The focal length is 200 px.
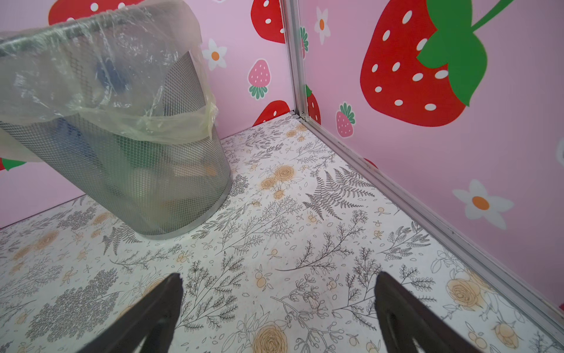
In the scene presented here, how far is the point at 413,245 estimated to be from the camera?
26.9 cm

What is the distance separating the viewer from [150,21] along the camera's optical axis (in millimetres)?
196

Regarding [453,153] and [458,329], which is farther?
[453,153]

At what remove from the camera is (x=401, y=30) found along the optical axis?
10.56 inches

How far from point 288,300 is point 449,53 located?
1.101ft

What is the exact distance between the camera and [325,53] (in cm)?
44.2

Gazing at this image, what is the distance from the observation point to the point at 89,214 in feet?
1.464

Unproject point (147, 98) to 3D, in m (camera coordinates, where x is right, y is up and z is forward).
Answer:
(-0.138, 0.073, 0.207)

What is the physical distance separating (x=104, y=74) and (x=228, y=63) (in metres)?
0.379

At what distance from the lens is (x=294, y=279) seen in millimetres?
266

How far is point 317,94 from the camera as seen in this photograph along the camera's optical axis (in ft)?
1.792

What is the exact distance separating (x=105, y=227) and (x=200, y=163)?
0.903 ft

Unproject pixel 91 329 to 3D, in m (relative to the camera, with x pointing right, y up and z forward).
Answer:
(-0.256, -0.199, 0.270)

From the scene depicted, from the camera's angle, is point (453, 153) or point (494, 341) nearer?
point (494, 341)

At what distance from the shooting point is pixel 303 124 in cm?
55.4

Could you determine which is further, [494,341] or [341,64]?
[341,64]

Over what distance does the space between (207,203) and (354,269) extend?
25.6 cm
